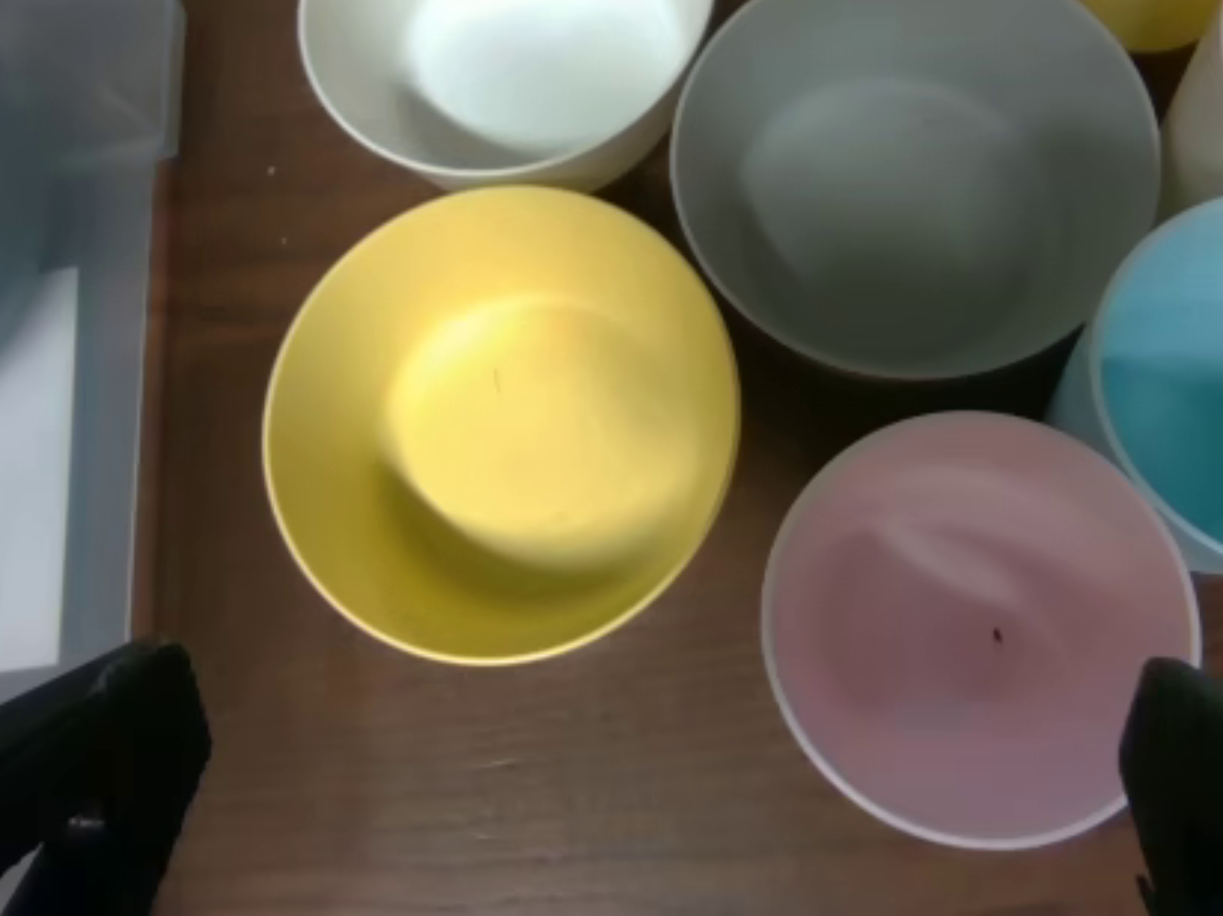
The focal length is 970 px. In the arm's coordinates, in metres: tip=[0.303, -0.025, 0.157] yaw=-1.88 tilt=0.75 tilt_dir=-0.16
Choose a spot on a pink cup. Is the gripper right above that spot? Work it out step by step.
Pink cup: at (977, 590)
Where the gripper would land: (735, 701)
Error right in the image ≈ 0.063 m
Error up in the image ≈ 0.027 m
Image right, in the arm's axes = (cos(yaw), sin(yaw)) = (cos(-1.88), sin(-1.88)) = (-0.304, -0.953)
Image up, in the arm's axes = (-sin(yaw), cos(yaw)) = (0.953, -0.304)
Move = error right × image right + error up × image up = 0.063 × (-0.304, -0.953) + 0.027 × (0.953, -0.304) = (0.007, -0.068) m
New position = tip + move = (0.303, -0.025) + (0.007, -0.068) = (0.310, -0.093) m
Distance to move = √(0.007² + (-0.068)²) = 0.068 m
Lined up (within 0.02 m)? 0.068 ≥ 0.02, so no
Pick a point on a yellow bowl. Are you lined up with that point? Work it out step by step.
Yellow bowl: at (501, 423)
Where the gripper would land: (735, 701)
Error right in the image ≈ -0.066 m
Error up in the image ≈ 0.075 m
Image right, in the arm's axes = (cos(yaw), sin(yaw)) = (cos(-1.88), sin(-1.88)) = (-0.304, -0.953)
Image up, in the arm's axes = (-sin(yaw), cos(yaw)) = (0.953, -0.304)
Move = error right × image right + error up × image up = -0.066 × (-0.304, -0.953) + 0.075 × (0.953, -0.304) = (0.092, 0.040) m
New position = tip + move = (0.303, -0.025) + (0.092, 0.040) = (0.395, 0.015) m
Distance to move = √(0.092² + 0.040²) = 0.100 m
Lined up (within 0.02 m)? 0.100 ≥ 0.02, so no
